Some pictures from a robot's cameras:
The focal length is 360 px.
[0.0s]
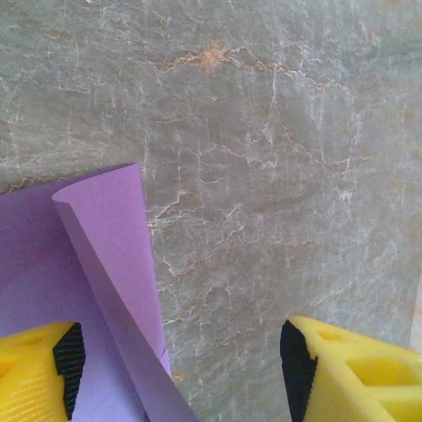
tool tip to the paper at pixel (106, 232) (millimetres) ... 64
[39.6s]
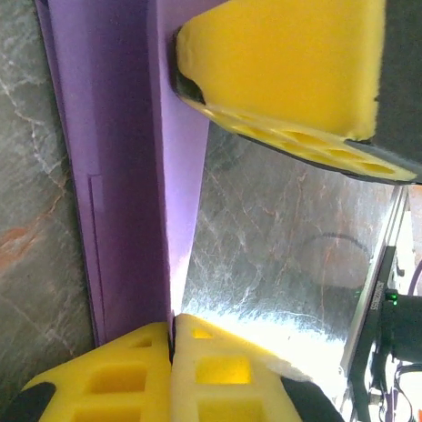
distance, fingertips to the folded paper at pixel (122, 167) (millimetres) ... 46
